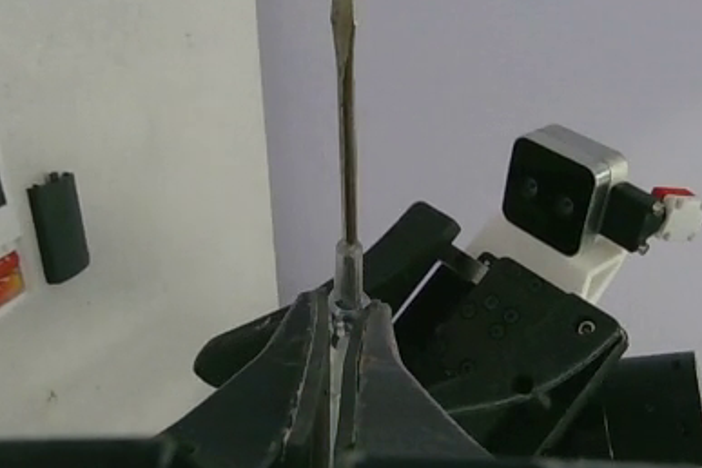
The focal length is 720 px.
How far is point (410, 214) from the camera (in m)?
0.295
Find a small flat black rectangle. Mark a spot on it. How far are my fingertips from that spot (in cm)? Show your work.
Where the fingertips would meet: at (342, 313), depth ≈ 14.9 cm
Small flat black rectangle: at (58, 229), depth ≈ 38.8 cm
Forward = object depth − fingertip depth = 38.8 − 14.9 = 23.9 cm
Right of the fingertips ≈ -16.3 cm
Down from the fingertips ≈ -1.8 cm
Distance = √(forward² + right² + down²) = √(23.9² + (-16.3)² + (-1.8)²) = 29.0 cm
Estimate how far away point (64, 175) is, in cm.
39.9
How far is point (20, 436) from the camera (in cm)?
36.3
